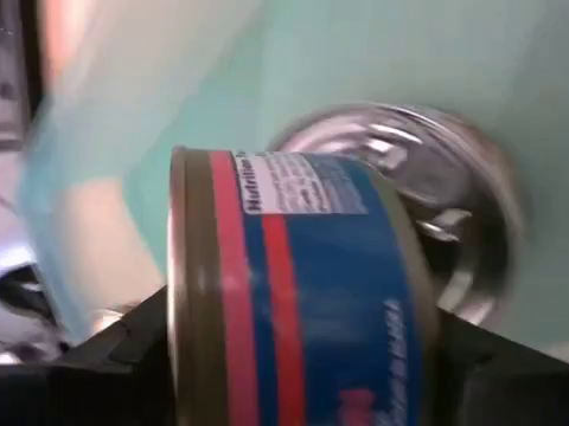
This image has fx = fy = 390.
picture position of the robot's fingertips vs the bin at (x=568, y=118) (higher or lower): Lower.
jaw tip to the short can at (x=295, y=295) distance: 0.05m.
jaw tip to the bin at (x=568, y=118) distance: 0.10m.
